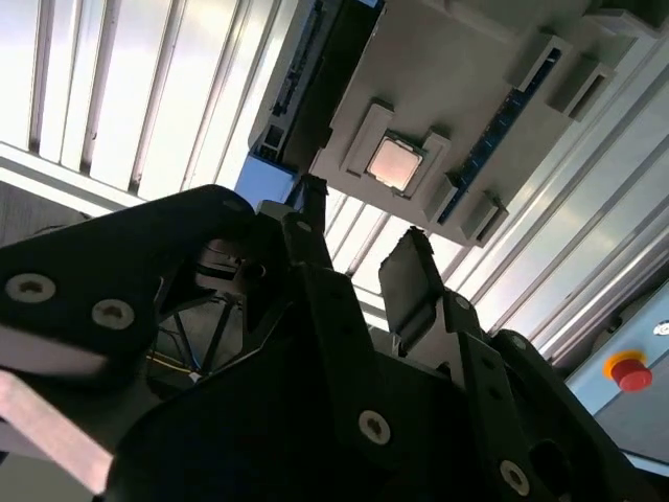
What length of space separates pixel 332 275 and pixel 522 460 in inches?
1.98

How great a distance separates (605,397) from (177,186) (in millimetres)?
448

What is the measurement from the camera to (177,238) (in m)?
0.087

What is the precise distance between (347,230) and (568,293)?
0.715 feet

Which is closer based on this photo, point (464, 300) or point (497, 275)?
point (464, 300)

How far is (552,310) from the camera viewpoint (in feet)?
1.309

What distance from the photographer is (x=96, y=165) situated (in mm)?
335

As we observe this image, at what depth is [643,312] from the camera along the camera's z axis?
355 mm

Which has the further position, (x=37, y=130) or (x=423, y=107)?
(x=37, y=130)

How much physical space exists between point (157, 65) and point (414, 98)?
18.5 centimetres

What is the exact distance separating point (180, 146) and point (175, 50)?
70mm

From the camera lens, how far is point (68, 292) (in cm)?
6.5

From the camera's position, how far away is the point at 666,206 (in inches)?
13.33

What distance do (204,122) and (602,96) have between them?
29.3 centimetres

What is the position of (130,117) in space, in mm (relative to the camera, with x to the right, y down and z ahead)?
(-154, -100, 314)

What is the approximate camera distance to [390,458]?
6.0 centimetres

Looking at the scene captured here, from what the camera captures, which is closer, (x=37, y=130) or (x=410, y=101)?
(x=410, y=101)

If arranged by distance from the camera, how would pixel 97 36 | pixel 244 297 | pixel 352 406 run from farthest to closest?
pixel 97 36, pixel 244 297, pixel 352 406

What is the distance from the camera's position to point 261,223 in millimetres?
111

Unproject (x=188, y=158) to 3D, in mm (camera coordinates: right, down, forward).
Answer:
(-114, -72, 329)

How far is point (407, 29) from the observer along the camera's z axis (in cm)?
26.8

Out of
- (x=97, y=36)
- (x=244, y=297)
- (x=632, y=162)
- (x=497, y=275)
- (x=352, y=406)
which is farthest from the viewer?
(x=497, y=275)

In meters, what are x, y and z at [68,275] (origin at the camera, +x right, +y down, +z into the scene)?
(-0.043, 0.004, 0.067)
